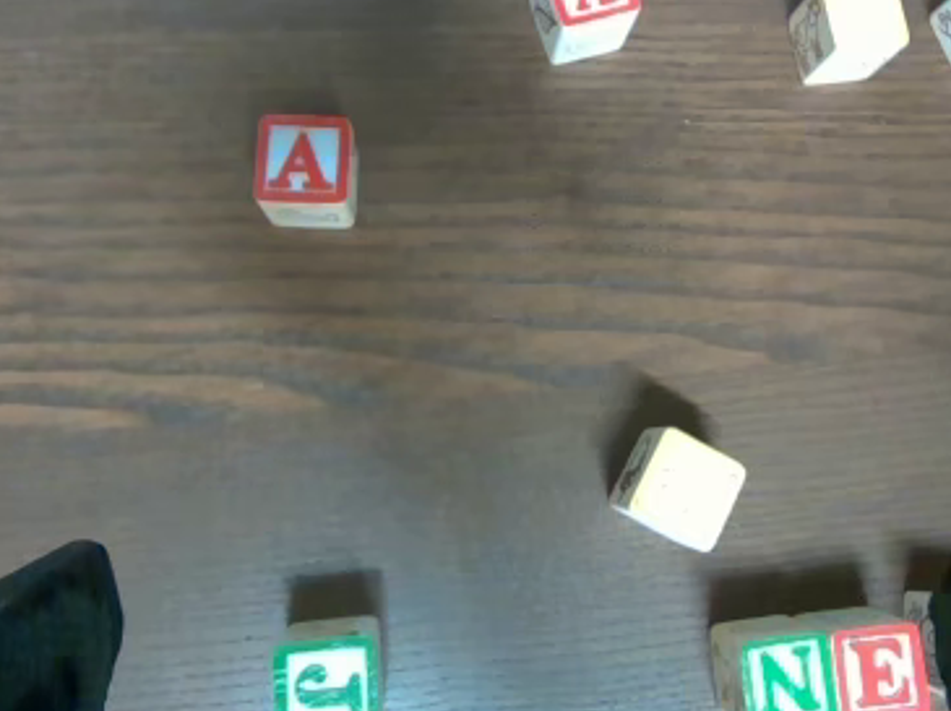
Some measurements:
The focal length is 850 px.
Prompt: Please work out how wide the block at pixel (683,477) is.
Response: 0.035 m.

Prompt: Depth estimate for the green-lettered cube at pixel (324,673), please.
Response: 0.248 m.

